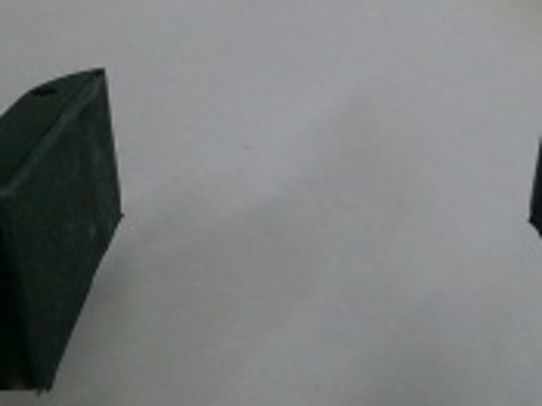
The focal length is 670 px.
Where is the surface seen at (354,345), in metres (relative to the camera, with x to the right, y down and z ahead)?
(0.015, 0.026, 0.125)

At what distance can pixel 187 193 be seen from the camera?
0.422ft

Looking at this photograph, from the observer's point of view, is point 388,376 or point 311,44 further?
point 311,44

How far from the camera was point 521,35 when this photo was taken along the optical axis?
17.4 cm

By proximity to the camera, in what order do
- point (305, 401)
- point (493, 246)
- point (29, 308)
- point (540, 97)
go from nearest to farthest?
point (29, 308)
point (305, 401)
point (493, 246)
point (540, 97)

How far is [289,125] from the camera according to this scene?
141 mm

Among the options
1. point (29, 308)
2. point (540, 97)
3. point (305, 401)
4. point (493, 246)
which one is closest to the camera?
point (29, 308)

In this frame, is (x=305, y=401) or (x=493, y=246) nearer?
(x=305, y=401)

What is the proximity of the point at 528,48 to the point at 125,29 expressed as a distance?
4.07 inches

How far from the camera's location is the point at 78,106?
0.085 metres

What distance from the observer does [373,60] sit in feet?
0.511

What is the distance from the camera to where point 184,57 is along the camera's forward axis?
0.142 meters

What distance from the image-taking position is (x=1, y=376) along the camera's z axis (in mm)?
74

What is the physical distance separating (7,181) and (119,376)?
5.3 cm

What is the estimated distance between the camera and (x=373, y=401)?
12.2 cm

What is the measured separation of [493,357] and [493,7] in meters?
0.094

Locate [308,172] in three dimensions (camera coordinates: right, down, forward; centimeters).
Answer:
(0.8, -0.7, 13.8)

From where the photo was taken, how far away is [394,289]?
0.434 ft

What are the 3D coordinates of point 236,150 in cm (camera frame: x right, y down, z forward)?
(-0.7, -1.1, 13.6)

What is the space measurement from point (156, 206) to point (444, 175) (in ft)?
0.207

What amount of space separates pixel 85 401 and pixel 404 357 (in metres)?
0.057

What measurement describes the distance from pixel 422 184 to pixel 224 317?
53 mm

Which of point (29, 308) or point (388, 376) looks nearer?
point (29, 308)
